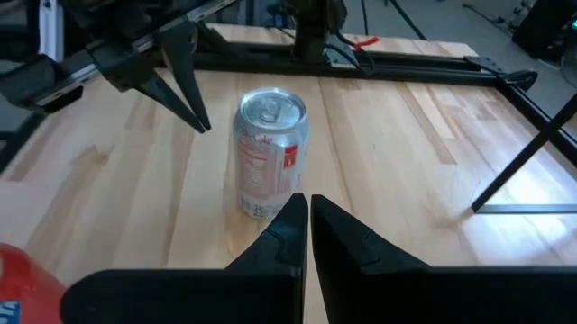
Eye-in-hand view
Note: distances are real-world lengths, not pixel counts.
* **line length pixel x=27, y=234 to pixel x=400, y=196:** 38 cm.
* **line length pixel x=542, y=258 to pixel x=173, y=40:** 41 cm.
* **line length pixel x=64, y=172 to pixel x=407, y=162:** 41 cm.
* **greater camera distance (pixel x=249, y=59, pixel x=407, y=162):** Pixel x=249, y=59.
